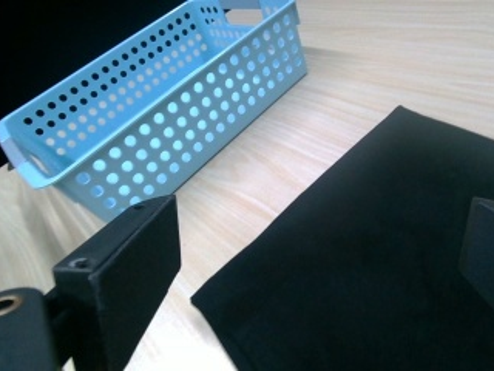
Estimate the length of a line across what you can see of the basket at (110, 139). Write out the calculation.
Physical size: about 28.0 cm
Edges: (37, 187), (298, 20)
Apparent size = sqrt((298 - 37)^2 + (187 - 20)^2) = 310 px
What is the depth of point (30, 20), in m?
0.864
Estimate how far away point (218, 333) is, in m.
0.211
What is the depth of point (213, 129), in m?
0.329
